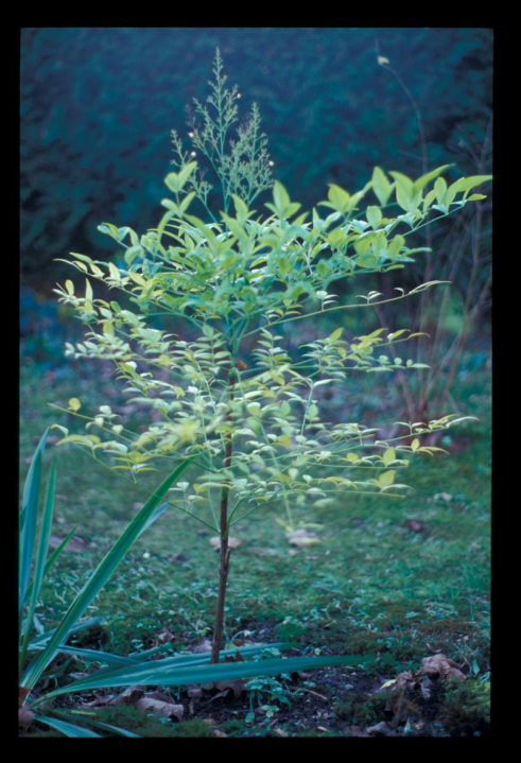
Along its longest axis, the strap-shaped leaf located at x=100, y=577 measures 1.5 ft.
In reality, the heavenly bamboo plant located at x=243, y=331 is 2.0 ft wide.
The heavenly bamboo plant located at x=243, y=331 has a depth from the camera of 3.8 ft.
